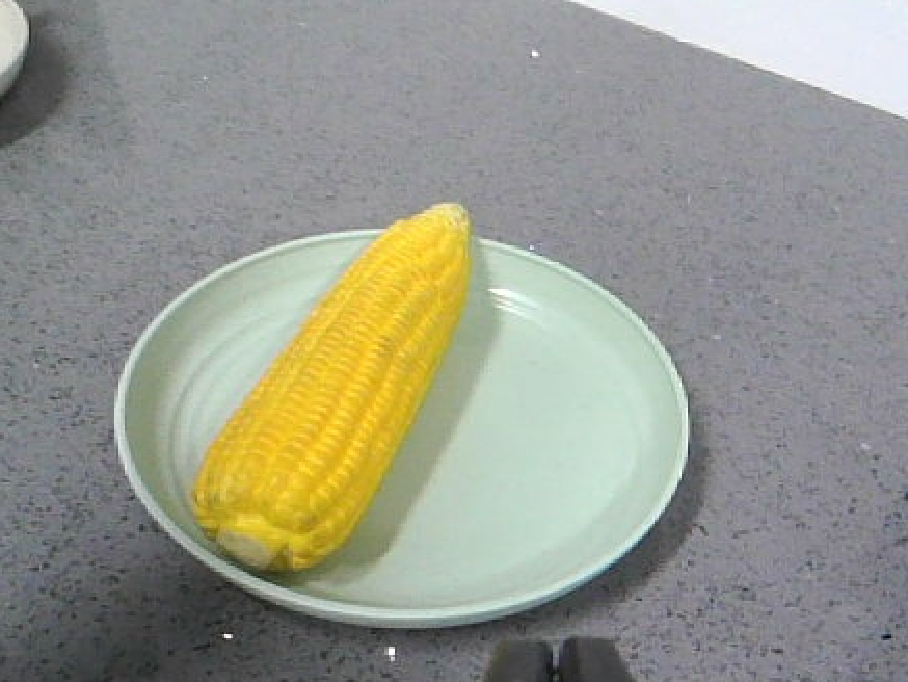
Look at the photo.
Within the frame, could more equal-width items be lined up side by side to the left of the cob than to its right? No.
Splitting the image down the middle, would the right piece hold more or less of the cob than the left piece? Less.
